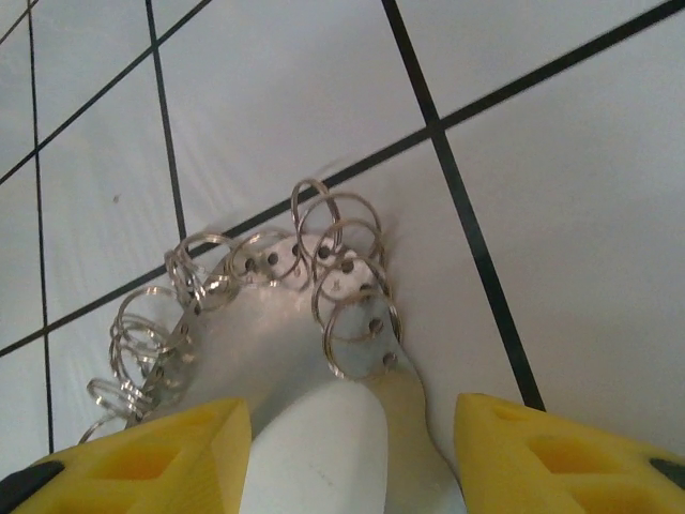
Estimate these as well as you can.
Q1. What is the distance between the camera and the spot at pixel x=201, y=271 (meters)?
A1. Around 0.152 m

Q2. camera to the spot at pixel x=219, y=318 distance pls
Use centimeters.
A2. Around 14.4 cm

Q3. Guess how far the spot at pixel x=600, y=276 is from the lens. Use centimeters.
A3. Around 9.1 cm

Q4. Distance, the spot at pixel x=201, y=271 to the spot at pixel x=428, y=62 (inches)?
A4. Around 4.0 in

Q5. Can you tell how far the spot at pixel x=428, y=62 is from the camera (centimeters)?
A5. Around 11.8 cm

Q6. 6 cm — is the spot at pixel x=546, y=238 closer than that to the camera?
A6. No

